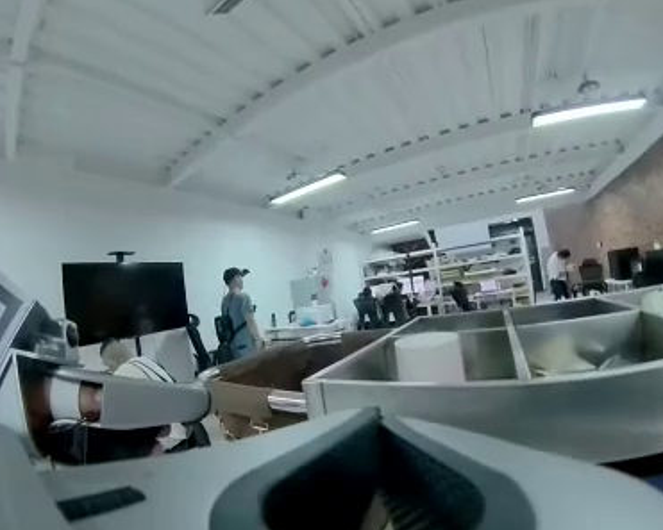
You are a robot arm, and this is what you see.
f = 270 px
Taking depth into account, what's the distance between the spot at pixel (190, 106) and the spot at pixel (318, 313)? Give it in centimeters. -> 278.0 centimeters.
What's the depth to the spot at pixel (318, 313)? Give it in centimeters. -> 364.2 centimeters.
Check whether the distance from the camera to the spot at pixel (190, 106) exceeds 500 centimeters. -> No.
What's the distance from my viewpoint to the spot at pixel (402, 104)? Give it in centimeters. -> 227.4 centimeters.
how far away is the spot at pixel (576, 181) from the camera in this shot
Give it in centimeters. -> 296.3 centimeters.
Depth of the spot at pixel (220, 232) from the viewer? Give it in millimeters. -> 3651 millimeters.
